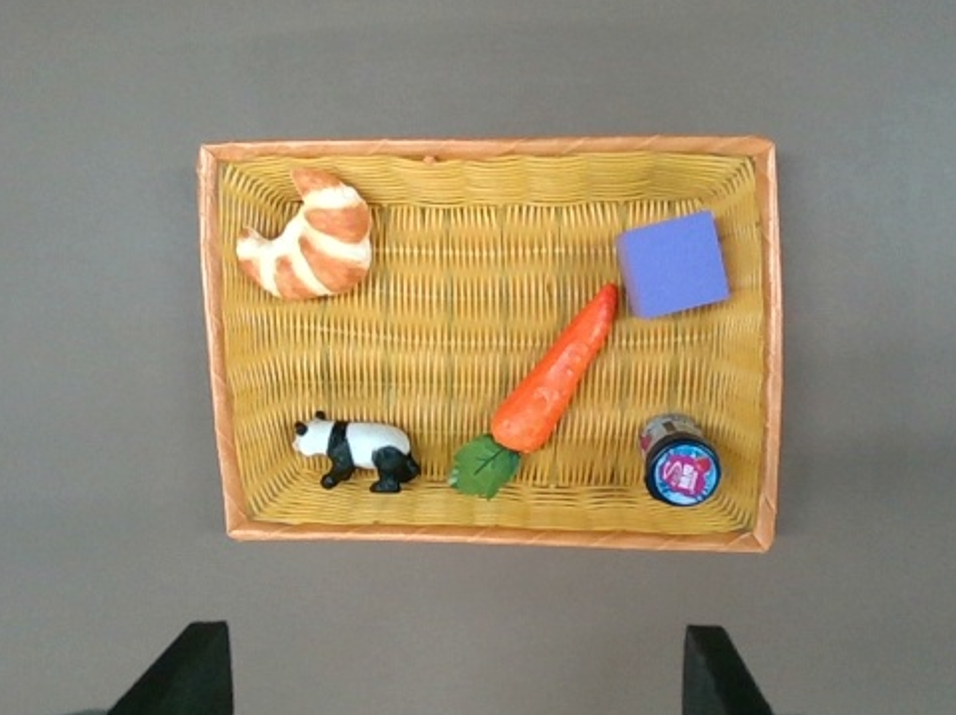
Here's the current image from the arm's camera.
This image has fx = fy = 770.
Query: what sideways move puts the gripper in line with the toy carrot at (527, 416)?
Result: Right 2.6cm.
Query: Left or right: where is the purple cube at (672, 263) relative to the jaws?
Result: Right.
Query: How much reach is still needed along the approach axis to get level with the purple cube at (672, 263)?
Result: 36.0cm.
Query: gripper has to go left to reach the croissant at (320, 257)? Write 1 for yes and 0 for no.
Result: 1
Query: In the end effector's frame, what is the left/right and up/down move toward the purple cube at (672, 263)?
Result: Right 12.1cm, up 10.9cm.
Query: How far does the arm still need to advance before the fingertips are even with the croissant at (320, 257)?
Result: 39.5cm.
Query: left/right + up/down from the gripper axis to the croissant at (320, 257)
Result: Left 12.2cm, up 11.5cm.
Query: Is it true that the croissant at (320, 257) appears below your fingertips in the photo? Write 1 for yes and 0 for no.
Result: 0.
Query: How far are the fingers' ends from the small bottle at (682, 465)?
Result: 36.6cm.
